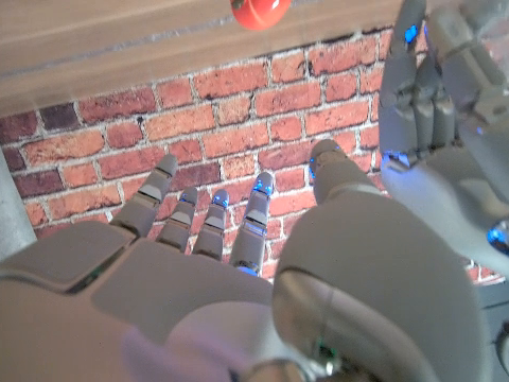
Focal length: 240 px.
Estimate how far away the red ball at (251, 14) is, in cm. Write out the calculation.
Physical size: about 4.4 cm
Edge pixels: (234, 14), (283, 14)
Size in the image = 283 - 234 = 49 px
Depth = focal length * physical size / size in the image = 240 * 4.4 / 49 = 21.6 cm
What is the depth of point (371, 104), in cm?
64.6
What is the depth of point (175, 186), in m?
0.659
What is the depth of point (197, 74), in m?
0.585
